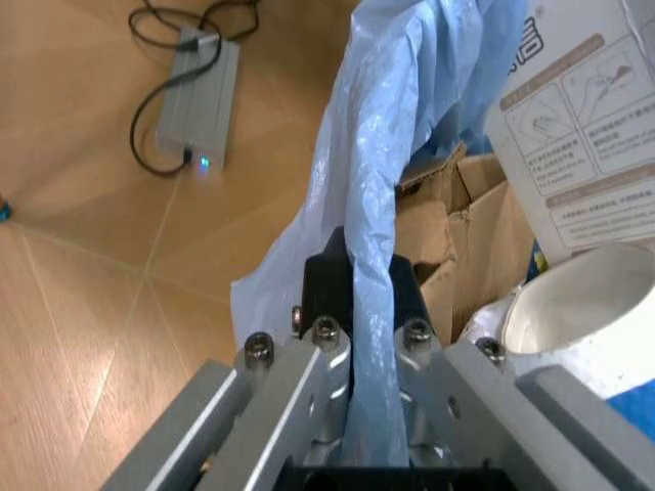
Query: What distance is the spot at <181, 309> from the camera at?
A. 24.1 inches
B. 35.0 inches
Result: A
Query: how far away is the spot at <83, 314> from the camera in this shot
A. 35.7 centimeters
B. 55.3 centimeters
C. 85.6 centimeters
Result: B
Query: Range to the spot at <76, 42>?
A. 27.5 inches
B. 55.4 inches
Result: A
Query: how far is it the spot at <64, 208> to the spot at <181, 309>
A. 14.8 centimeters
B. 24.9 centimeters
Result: B
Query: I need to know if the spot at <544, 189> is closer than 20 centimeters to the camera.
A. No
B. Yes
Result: B
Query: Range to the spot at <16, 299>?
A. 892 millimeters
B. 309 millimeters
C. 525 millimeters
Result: C
